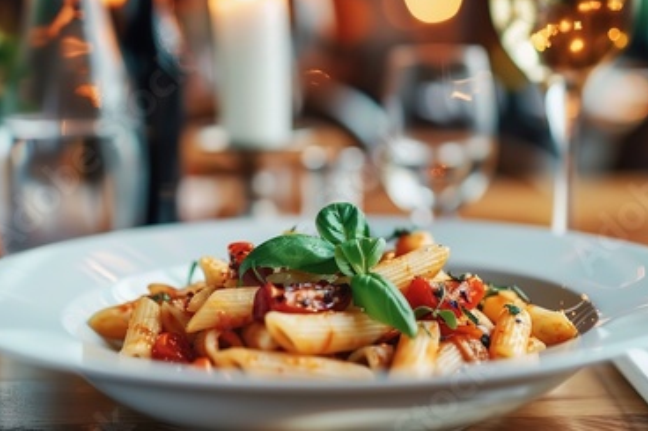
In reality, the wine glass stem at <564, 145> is 1.1 cm wide.
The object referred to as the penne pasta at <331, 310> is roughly 17.8 cm long.
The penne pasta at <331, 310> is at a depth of 61.5 cm.
